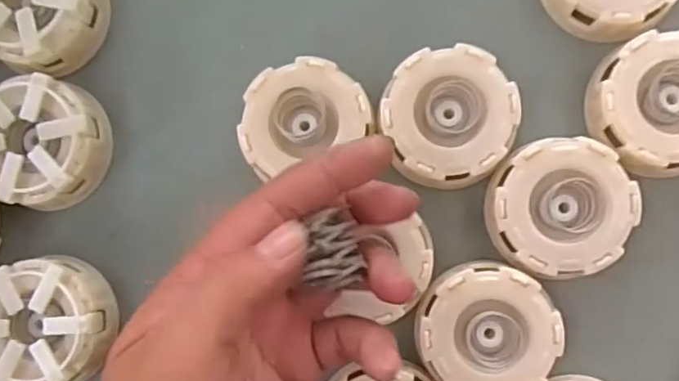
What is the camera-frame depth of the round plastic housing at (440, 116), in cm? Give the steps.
Opposite edges: (456, 43), (456, 188)
True size parallel to the image plane ~ 6.6 cm
Size in the image = 188 - 43 = 145 px
Focal length ~ 610 px
Depth = focal length * true size / size in the image = 610 * 6.6 / 145 = 27.8 cm
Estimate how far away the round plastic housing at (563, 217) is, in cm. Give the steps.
Opposite edges: (484, 208), (642, 208)
True size parallel to the image plane ~ 7.1 cm
Size in the image = 642 - 484 = 158 px
Depth = focal length * true size / size in the image = 610 * 7.1 / 158 = 27.4 cm
